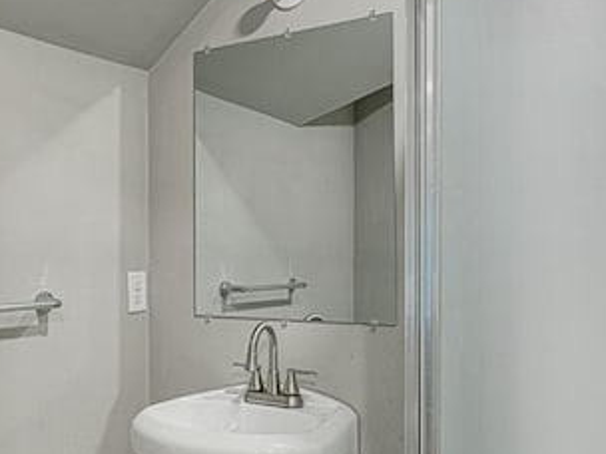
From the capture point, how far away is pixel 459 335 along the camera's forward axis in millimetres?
1361

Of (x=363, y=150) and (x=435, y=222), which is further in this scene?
(x=363, y=150)

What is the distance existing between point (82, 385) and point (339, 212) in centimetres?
88

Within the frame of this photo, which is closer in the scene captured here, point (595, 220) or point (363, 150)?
point (595, 220)

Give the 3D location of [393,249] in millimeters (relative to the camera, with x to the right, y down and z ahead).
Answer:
(225, 60, 1848)

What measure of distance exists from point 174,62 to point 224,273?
0.67m

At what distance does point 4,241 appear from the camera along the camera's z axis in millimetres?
1784

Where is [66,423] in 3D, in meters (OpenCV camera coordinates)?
(-0.66, 0.55, 1.95)

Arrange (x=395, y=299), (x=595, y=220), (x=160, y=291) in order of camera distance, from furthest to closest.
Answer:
(x=160, y=291) > (x=395, y=299) > (x=595, y=220)

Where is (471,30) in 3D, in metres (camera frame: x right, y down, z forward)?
(0.31, -0.36, 1.38)

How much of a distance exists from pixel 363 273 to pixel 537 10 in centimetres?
79

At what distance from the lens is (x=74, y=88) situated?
2013 mm

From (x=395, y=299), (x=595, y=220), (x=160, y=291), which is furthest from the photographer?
(x=160, y=291)

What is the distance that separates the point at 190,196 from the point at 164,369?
55cm

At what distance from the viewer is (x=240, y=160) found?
211 centimetres

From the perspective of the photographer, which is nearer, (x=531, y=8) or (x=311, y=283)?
(x=531, y=8)

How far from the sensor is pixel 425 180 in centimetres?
137

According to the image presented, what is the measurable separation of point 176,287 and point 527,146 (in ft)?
3.99

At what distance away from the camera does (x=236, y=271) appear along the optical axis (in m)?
2.11

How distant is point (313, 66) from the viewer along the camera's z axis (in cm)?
199

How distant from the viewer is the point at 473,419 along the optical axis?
134 centimetres

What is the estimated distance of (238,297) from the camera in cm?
210

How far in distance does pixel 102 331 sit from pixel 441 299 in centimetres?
113
